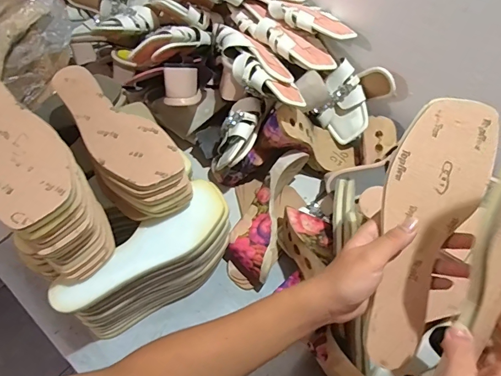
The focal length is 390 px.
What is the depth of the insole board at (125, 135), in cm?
47.9
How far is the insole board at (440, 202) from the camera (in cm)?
33.8
